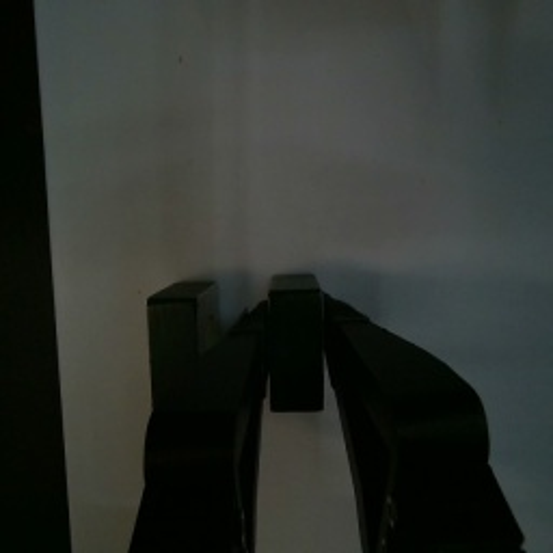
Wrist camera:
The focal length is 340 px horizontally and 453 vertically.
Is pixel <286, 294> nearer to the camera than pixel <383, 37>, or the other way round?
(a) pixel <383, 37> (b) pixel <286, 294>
b
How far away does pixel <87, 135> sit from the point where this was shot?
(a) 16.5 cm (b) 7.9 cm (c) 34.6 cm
a
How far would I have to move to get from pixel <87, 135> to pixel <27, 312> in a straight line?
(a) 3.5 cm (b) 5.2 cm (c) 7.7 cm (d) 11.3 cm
c
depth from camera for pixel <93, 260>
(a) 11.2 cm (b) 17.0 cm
b
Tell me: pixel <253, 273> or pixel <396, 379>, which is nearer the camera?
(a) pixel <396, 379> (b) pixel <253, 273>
a
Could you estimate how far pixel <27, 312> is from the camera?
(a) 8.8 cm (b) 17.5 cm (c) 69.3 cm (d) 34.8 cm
b
